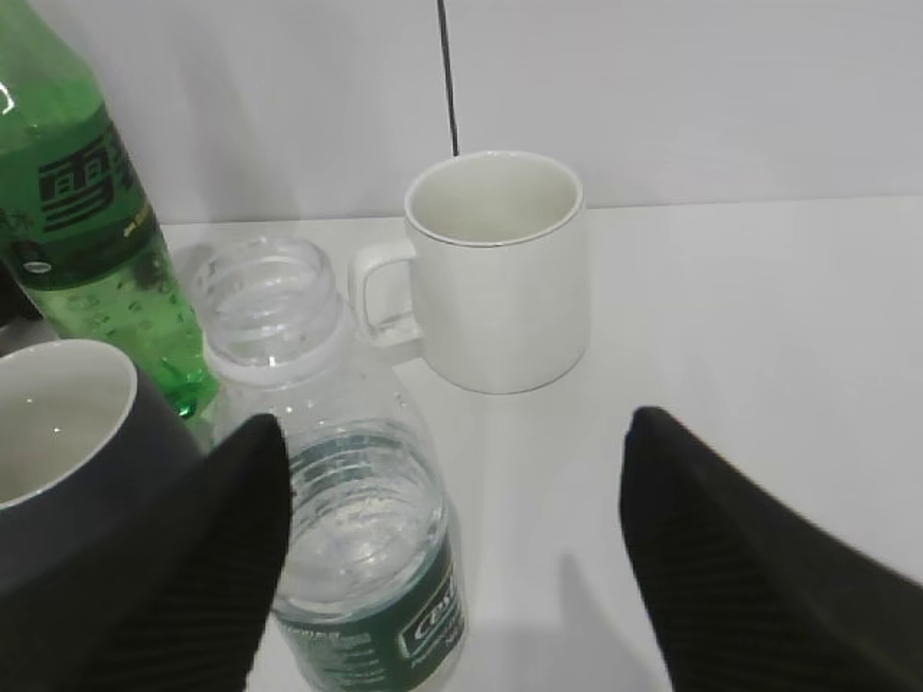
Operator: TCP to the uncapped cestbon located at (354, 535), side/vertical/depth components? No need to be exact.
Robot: 2 cm left, 4 cm down, 4 cm forward
